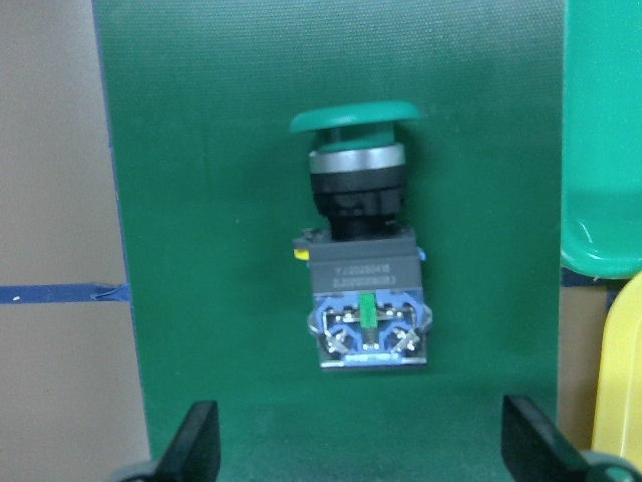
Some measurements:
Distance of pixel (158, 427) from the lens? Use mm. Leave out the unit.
172
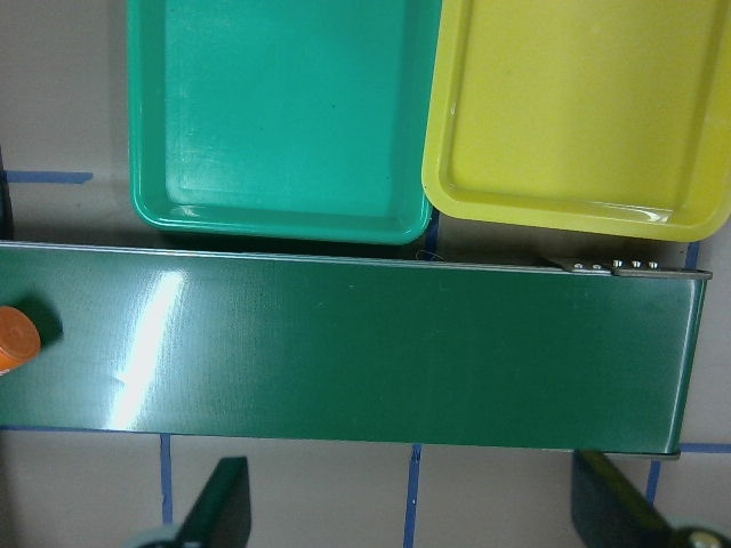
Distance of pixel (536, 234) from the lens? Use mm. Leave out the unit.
475
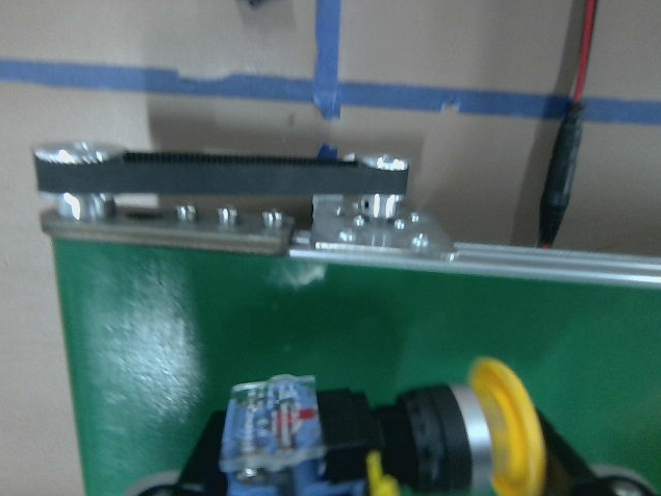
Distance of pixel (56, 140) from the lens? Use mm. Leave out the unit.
215
